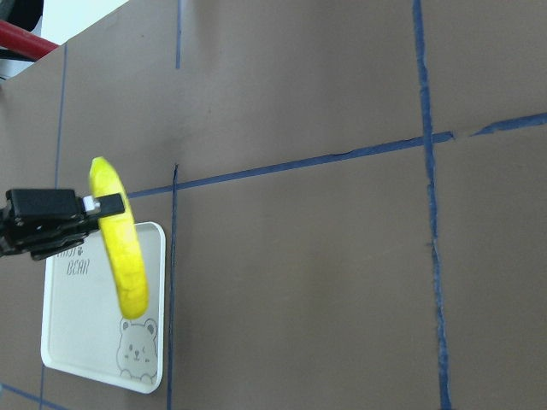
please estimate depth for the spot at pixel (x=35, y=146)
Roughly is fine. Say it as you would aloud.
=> Ninety-seven centimetres.
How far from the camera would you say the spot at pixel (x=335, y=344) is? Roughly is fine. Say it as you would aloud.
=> Forty-five centimetres.
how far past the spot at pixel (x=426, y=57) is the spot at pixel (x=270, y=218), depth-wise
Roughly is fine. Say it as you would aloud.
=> Ten centimetres.
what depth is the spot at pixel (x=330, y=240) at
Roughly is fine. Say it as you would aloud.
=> Forty-seven centimetres.
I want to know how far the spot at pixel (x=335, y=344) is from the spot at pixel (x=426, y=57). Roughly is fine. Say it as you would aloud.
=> Thirty-four centimetres.
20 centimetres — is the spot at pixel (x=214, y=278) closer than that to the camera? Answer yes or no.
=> No.
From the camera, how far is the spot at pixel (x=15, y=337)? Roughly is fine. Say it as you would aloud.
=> Ninety-two centimetres.
